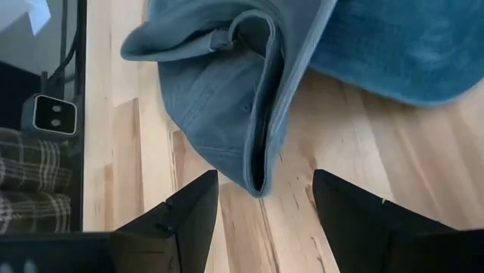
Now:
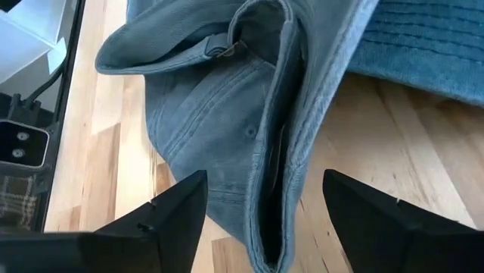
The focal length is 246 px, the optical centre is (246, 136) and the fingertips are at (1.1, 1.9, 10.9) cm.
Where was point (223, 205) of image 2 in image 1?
[226, 160]
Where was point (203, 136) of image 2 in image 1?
[211, 111]
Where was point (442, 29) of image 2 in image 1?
[370, 46]
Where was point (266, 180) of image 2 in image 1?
[255, 144]
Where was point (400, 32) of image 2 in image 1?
[344, 46]
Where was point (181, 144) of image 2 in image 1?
[194, 117]
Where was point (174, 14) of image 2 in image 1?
[186, 14]
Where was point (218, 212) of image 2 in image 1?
[223, 165]
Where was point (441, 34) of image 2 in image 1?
[369, 50]
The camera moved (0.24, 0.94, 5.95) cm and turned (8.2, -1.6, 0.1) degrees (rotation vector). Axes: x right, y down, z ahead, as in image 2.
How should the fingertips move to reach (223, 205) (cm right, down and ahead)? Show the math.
In image 1: (226, 160)
Lens distortion: small
Without the rotation = (226, 160) rotated by (-8.2, 1.6, -0.1) degrees = (233, 196)
Parallax in x = 233 − 223 = 10 px
Pixels from centre = 233 − 246 = -13 px
Depth = (focal length × move right − pixels from centre × move ahead) ÷ parallax = (246 × 0.24 − (-13) × 5.95) ÷ 10 = (59.04 − (-77.35)) ÷ 10 = 136.39 ÷ 10 = 13.6 cm
Right of the camera = (x − centre x) × depth ÷ focal length = (223 − 246) × 13.6 ÷ 246 = -1.3 cm
Down from the camera = (y − centre y) × depth ÷ focal length = (205 − 136) × 13.6 ÷ 246 = 3.8 cm
Offset = (right, down, depth) − fingertips = (-1.3, 3.8, 13.6) − (1.1, 1.9, 10.9) = (-2.4, 1.9, 2.7) cm
Would closing now pinch that exact spot? no
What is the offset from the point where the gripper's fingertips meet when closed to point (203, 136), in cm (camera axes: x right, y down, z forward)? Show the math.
In image 1: (211, 111)
Lens distortion: small
Without the rotation = (211, 111) rotated by (-8.2, 1.6, -0.1) degrees = (218, 146)
Parallax in x = 218 − 203 = 15 px
Pixels from centre = 218 − 246 = -28 px
Depth = (focal length × move right − pixels from centre × move ahead) ÷ parallax = (246 × 0.24 − (-28) × 5.95) ÷ 15 = (59.04 − (-166.6)) ÷ 15 = 225.64 ÷ 15 = 15.0 cm
Right of the camera = (x − centre x) × depth ÷ focal length = (203 − 246) × 15.0 ÷ 246 = -2.6 cm
Down from the camera = (y − centre y) × depth ÷ focal length = (136 − 136) × 15.0 ÷ 246 = 0.0 cm
Offset = (right, down, depth) − fingertips = (-2.6, 0.0, 15.0) − (1.1, 1.9, 10.9) = (-3.7, -1.9, 4.1) cm
Would closing now pinch that exact spot? no
